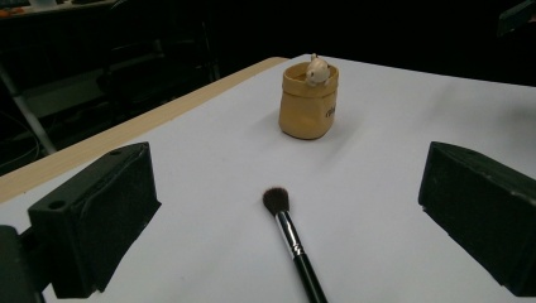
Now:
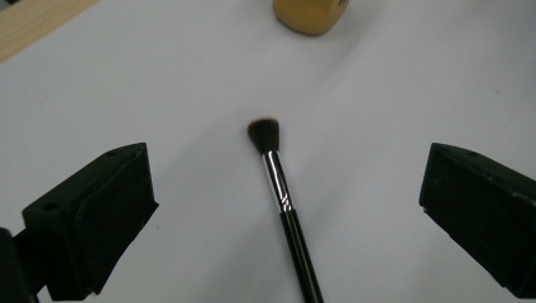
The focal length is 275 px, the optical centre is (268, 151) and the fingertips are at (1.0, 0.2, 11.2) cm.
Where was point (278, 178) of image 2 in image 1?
[290, 229]
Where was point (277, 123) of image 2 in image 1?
[286, 192]
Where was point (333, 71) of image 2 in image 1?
[329, 160]
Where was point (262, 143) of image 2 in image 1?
[275, 205]
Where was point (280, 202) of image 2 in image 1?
[292, 249]
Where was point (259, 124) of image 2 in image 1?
[272, 191]
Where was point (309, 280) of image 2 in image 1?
out of view
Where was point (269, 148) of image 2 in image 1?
[281, 209]
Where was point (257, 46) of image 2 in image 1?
[268, 148]
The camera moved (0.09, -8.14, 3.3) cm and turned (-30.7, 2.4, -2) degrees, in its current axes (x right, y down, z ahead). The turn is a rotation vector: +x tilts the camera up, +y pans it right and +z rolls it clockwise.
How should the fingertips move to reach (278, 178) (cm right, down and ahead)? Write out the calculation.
Match in image 1: (290, 229)
Lens distortion: small
Corrected for the turn = (290, 229) rotated by (30.7, -2.4, 2) degrees = (278, 79)
Parallax in y = 79 - 178 = -99 px
Pixels from centre = 79 - 151 = -72 px
Depth = (focal length · move down - pixels from centre · move ahead) / parallax = (275 · (-8.14) - (-72) · 3.3) / (-99) = (-2238.5 - (-237.6)) / (-99) = -2000.9 / (-99) = 20.2 cm
Right of the camera = (x - centre x) · depth / focal length = (278 - 268) · 20.2 / 275 = 0.7 cm
Down from the camera = (y - centre y) · depth / focal length = (178 - 151) · 20.2 / 275 = 2.0 cm
From the fingertips = (right, down, depth) - fingertips = (0.7, 2.0, 20.2) - (1.0, 0.2, 11.2) = (-0.3, 1.8, 9.0) cm
Between the fingers? no
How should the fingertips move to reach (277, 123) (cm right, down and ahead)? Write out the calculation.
Match in image 1: (286, 192)
Lens distortion: small
Corrected for the turn = (286, 192) rotated by (30.7, -2.4, 2) degrees = (276, 39)
Parallax in y = 39 - 123 = -84 px
Pixels from centre = 39 - 151 = -112 px
Depth = (focal length · move down - pixels from centre · move ahead) / parallax = (275 · (-8.14) - (-112) · 3.3) / (-84) = (-2238.5 - (-369.6)) / (-84) = -1868.9 / (-84) = 22.2 cm
Right of the camera = (x - centre x) · depth / focal length = (277 - 268) · 22.2 / 275 = 0.7 cm
Down from the camera = (y - centre y) · depth / focal length = (123 - 151) · 22.2 / 275 = -2.3 cm
From the fingertips = (right, down, depth) - fingertips = (0.7, -2.3, 22.2) - (1.0, 0.2, 11.2) = (-0.3, -2.5, 11.0) cm
Between the fingers? no
